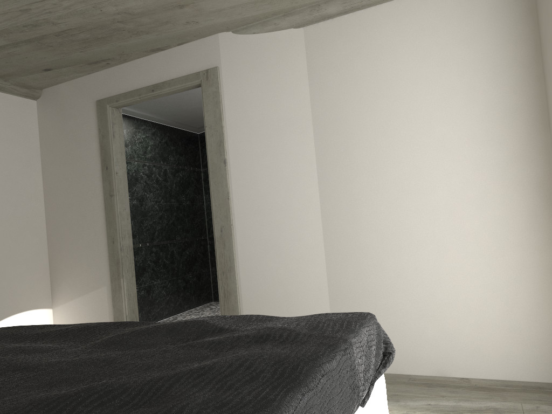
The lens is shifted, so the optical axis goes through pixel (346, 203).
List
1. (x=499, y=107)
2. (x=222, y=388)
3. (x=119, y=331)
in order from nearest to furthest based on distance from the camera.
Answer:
(x=222, y=388) < (x=119, y=331) < (x=499, y=107)

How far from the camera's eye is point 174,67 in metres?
4.11

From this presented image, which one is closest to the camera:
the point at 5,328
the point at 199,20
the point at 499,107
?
the point at 5,328

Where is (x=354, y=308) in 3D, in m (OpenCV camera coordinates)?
(0.06, 0.79, 3.55)

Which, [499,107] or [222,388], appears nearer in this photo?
[222,388]

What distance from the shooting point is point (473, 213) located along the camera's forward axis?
10.4ft

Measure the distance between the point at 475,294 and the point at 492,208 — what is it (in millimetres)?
586

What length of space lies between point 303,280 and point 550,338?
1.80 meters

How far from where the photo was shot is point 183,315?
676 centimetres

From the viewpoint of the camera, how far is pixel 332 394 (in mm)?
1249

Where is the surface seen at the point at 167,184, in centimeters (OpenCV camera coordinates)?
(-263, -28, 692)

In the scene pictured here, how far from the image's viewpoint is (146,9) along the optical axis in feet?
11.1

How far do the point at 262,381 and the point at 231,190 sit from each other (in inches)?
113

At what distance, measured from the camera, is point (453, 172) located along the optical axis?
10.6 ft

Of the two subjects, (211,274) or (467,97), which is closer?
(467,97)

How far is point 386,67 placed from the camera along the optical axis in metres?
3.42

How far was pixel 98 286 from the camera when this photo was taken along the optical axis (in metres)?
4.56

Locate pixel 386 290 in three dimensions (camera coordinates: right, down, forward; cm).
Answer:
(29, 64, 345)

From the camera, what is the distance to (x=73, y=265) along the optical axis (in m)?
4.72

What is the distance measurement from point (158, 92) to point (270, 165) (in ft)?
4.37

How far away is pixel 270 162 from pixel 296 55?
2.87ft

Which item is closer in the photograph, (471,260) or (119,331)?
(119,331)

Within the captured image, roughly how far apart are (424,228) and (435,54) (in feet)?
3.98
